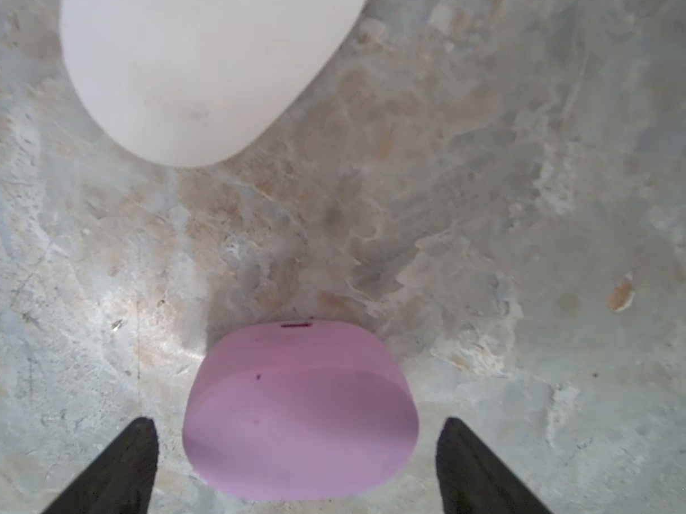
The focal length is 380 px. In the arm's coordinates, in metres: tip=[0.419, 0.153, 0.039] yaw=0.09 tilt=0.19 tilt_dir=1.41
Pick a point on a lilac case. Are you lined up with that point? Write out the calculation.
Lilac case: pixel (294, 450)
Spot straight below the gripper: (293, 435)
Offset right in the picture ≈ 0.000 m
Offset up in the picture ≈ -0.001 m
Picture right, in the arm's axes = (cos(yaw), sin(yaw)) = (cos(0.09), sin(0.09)) = (0.996, 0.090)
Picture up, in the arm's axes = (-sin(yaw), cos(yaw)) = (-0.090, 0.996)
Move = offset right × picture right + offset up × picture up = 0.000 × (0.996, 0.090) + (-0.001) × (-0.090, 0.996) = (0.000, -0.001) m
New position = tip + move = (0.419, 0.153) + (0.000, -0.001) = (0.419, 0.152) m
Distance to move = √(0.000² + (-0.001)²) = 0.001 m
Lined up (within 0.02 m)? 0.001 < 0.02, so yes
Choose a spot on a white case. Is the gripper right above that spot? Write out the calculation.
White case: pixel (217, 13)
Spot straight below the gripper: (293, 435)
Offset right in the picture ≈ -0.014 m
Offset up in the picture ≈ 0.089 m
Picture right, in the arm's axes = (cos(yaw), sin(yaw)) = (cos(0.09), sin(0.09)) = (0.996, 0.090)
Picture up, in the arm's axes = (-sin(yaw), cos(yaw)) = (-0.090, 0.996)
Move = offset right × picture right + offset up × picture up = -0.014 × (0.996, 0.090) + 0.089 × (-0.090, 0.996) = (-0.022, 0.087) m
New position = tip + move = (0.419, 0.153) + (-0.022, 0.087) = (0.397, 0.240) m
Distance to move = √((-0.022)² + 0.087²) = 0.090 m
Lined up (within 0.02 m)? 0.090 ≥ 0.02, so no
